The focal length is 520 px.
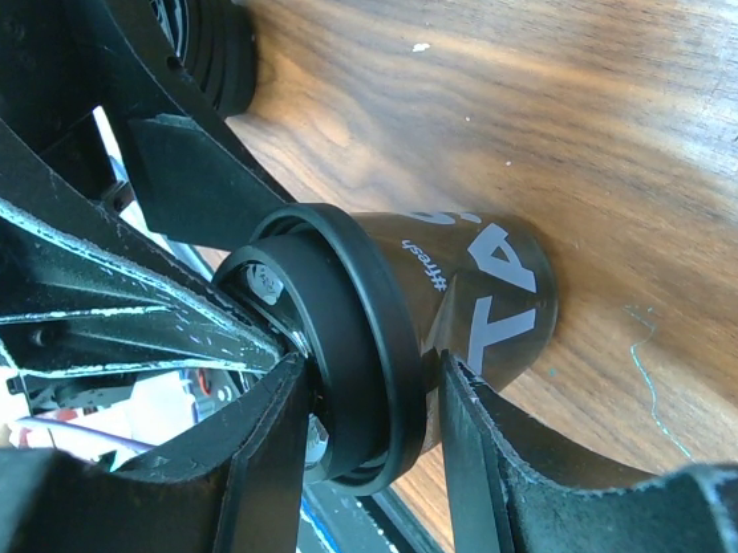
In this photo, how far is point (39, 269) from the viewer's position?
0.482 ft

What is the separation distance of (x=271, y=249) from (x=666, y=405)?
13.9 cm

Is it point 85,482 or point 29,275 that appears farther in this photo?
point 29,275

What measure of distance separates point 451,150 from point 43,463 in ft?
0.685

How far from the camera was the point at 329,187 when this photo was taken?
0.979 feet

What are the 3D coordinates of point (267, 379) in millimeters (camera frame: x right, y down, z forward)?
(-23, 23, 116)

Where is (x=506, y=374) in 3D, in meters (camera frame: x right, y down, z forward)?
(0.045, 0.032, 0.169)

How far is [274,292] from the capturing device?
0.144m

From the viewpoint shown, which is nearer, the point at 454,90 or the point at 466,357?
the point at 466,357

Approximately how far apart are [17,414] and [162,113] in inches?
12.97

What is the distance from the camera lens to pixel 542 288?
0.178 metres

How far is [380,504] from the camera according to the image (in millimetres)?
322

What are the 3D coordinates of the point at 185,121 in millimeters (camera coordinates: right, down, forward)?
(-58, -49, 167)

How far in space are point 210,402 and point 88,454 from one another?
0.448 meters

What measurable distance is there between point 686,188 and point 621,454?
0.317 ft

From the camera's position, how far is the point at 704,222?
15.3 cm

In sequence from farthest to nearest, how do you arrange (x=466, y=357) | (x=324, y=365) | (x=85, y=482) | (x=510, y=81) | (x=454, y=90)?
(x=454, y=90) > (x=510, y=81) > (x=466, y=357) > (x=324, y=365) > (x=85, y=482)

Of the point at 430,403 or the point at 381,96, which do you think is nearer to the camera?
the point at 430,403

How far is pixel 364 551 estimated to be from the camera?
34.0cm

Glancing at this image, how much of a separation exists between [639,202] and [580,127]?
33mm

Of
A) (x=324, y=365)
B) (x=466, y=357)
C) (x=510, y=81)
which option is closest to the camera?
(x=324, y=365)

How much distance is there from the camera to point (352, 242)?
13.0 centimetres

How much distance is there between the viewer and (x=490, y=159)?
0.209m
